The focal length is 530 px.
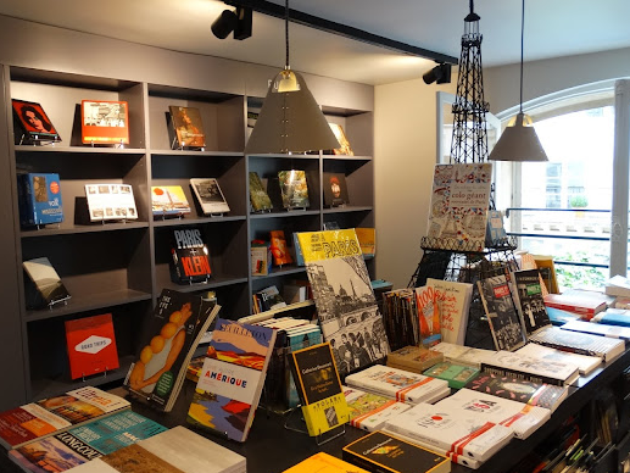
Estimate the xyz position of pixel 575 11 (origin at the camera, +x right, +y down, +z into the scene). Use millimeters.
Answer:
(1466, -1267, 3048)

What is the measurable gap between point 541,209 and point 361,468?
5025 mm

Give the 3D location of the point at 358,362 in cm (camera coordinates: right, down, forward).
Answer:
(14, 41, 171)

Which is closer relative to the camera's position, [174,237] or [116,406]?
[116,406]

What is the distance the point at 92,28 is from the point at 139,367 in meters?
2.12

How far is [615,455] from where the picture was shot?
1956mm

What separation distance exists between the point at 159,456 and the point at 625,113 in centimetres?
401

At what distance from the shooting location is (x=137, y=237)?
3.35 meters

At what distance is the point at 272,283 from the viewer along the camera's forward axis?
4461 mm

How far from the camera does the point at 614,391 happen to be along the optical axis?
217cm

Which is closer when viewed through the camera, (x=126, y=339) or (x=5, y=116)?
(x=5, y=116)

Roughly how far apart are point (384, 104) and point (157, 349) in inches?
150

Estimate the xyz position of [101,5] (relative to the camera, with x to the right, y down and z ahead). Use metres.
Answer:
(-1.04, -1.12, 2.50)

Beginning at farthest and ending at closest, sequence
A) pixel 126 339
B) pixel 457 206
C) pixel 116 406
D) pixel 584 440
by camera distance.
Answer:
pixel 126 339
pixel 457 206
pixel 584 440
pixel 116 406

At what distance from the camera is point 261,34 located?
10.2 feet

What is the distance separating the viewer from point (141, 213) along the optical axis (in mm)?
3313

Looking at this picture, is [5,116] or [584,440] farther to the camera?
[5,116]

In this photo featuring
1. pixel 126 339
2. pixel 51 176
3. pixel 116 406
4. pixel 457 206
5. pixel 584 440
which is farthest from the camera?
pixel 126 339

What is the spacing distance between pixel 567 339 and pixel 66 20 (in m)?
2.78

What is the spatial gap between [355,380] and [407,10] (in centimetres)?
216

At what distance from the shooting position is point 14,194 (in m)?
2.67

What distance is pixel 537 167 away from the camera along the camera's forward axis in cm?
603

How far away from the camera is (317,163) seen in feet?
14.9
